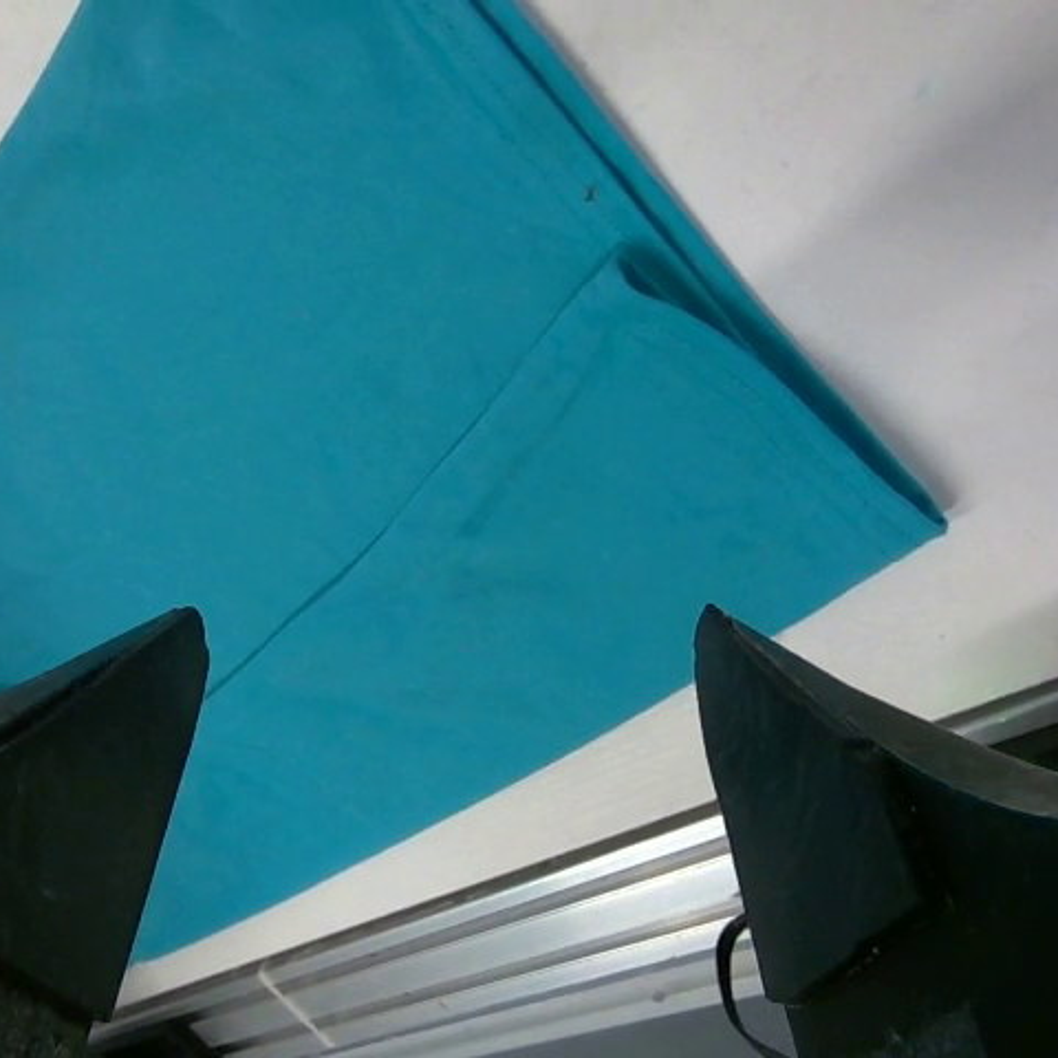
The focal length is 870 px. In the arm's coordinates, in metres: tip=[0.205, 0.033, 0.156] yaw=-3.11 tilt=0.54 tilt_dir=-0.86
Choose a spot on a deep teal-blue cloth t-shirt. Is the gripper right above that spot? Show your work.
Deep teal-blue cloth t-shirt: at (314, 331)
Spot straight below the gripper: (627, 388)
Offset right in the image ≈ -0.111 m
Offset up in the image ≈ 0.009 m
Image right, in the arm's axes = (cos(yaw), sin(yaw)) = (cos(-3.11), sin(-3.11)) = (-1.000, -0.032)
Image up, in the arm's axes = (-sin(yaw), cos(yaw)) = (0.032, -1.000)
Move = offset right * image right + offset up * image up = -0.111 * (-1.000, -0.032) + 0.009 * (0.032, -1.000) = (0.111, -0.005) m
Goal = tip + move = (0.205, 0.033) + (0.111, -0.005) = (0.316, 0.028) m
Distance to move = sqrt(0.111^2 + (-0.005)^2) = 0.111 m
Lined up (within 0.02 m)? 0.111 >= 0.02, so no
